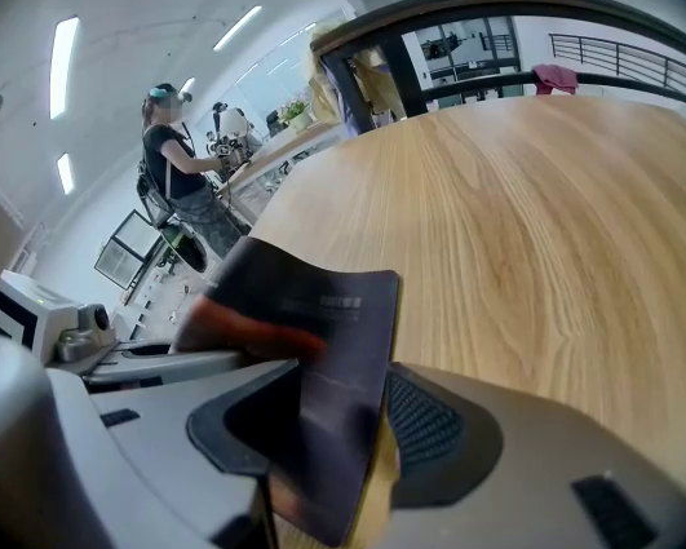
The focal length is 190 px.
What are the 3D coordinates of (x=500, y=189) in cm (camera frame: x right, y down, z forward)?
(15.4, -8.2, 14.8)

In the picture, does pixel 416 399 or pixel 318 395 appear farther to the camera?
pixel 318 395

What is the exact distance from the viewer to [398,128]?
334 millimetres

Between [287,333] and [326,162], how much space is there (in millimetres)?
381

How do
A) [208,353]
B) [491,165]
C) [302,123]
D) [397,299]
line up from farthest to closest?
1. [302,123]
2. [491,165]
3. [397,299]
4. [208,353]

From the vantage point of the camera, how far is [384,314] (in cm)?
13.8

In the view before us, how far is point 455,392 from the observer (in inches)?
2.48

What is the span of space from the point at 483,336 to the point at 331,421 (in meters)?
0.110

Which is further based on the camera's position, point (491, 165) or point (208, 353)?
point (491, 165)

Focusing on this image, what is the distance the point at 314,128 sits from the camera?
745 millimetres

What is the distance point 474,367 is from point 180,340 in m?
0.192

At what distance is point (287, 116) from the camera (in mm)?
818

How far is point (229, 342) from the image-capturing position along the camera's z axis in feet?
0.400

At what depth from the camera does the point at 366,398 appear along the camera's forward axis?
112 mm

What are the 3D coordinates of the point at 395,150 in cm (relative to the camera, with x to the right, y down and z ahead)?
(8.7, -20.4, 27.9)

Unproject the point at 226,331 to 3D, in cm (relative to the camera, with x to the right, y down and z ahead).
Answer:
(-8.1, 4.0, 12.2)

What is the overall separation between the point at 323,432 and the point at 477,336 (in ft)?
0.376

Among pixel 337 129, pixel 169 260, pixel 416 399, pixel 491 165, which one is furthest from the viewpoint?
pixel 169 260

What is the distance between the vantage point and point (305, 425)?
0.385 ft

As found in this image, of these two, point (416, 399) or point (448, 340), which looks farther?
point (448, 340)

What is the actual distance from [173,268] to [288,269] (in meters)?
4.612

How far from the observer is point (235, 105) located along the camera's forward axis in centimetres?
339.8

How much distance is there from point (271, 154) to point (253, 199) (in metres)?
2.819
